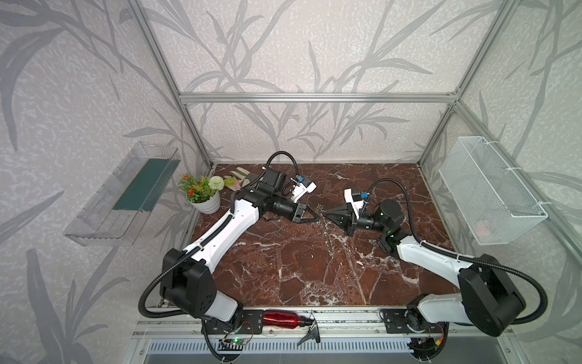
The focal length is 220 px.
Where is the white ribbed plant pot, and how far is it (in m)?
(209, 207), 0.974 m
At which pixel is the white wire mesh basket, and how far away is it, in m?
(485, 207), 0.814 m
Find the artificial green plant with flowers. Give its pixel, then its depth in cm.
(199, 189), 88.4 cm
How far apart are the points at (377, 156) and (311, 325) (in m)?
0.911
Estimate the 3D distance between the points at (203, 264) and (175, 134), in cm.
76.7
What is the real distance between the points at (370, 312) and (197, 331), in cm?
58.8
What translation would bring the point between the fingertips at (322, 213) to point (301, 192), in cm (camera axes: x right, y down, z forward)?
-6.7, -6.8, -1.0
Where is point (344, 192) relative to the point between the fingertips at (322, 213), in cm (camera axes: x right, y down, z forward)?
6.0, -7.0, -5.7
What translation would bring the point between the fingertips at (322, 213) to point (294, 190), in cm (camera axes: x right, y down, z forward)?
-9.1, -7.3, -1.0
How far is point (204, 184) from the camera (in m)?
0.949
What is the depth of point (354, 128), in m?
1.131
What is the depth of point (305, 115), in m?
1.064
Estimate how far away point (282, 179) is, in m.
0.664
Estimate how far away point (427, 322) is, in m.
0.633
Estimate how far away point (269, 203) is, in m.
0.608
